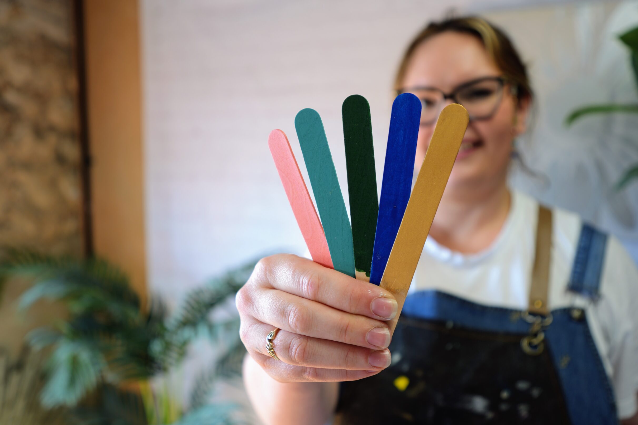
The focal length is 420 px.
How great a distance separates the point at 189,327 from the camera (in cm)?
150

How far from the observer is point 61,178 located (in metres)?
2.07

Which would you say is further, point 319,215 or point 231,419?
point 231,419

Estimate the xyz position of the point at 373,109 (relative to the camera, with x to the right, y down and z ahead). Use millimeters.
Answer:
(202, -381, 1542)

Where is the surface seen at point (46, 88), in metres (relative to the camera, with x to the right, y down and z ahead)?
(-1.27, -0.58, 1.96)

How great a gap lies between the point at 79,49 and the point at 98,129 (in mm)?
400

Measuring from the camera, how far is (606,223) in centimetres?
129

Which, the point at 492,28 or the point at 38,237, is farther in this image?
the point at 38,237

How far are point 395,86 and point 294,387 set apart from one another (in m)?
0.68

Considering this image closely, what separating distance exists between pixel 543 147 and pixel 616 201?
0.88 feet

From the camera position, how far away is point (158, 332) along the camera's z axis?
63.5 inches

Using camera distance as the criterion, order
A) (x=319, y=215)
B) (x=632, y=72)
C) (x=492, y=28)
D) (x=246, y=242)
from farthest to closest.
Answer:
(x=246, y=242) → (x=632, y=72) → (x=492, y=28) → (x=319, y=215)

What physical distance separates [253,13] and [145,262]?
130 cm

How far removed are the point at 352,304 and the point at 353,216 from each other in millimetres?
79

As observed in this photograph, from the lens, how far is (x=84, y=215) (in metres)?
2.19

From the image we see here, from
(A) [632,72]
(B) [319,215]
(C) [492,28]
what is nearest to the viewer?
(B) [319,215]

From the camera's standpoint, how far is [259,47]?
175 centimetres

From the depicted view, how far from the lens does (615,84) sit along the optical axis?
124 centimetres

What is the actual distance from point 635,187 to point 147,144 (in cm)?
196

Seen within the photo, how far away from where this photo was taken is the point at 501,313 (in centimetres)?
84

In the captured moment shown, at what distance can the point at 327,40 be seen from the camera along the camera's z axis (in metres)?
1.63

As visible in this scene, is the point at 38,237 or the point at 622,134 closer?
the point at 622,134

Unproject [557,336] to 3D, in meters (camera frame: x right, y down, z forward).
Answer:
(0.48, 0.25, 0.83)
